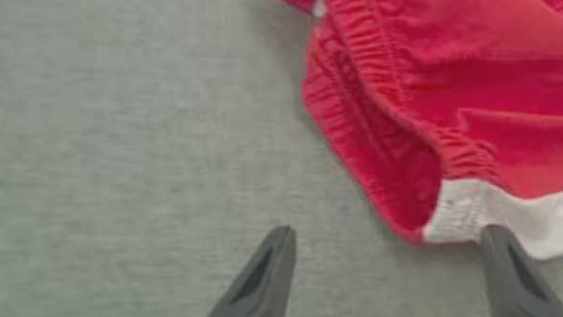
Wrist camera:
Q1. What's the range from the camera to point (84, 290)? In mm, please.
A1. I'd say 137 mm.

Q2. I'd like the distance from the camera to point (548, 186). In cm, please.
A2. It's 17.3 cm away.

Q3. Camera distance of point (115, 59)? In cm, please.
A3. I'd say 19.8 cm.

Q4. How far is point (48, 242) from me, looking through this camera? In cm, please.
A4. About 14.4 cm.

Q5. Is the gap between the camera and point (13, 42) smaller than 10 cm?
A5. No

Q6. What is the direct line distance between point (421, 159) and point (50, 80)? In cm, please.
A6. Around 13.3 cm, point to point.

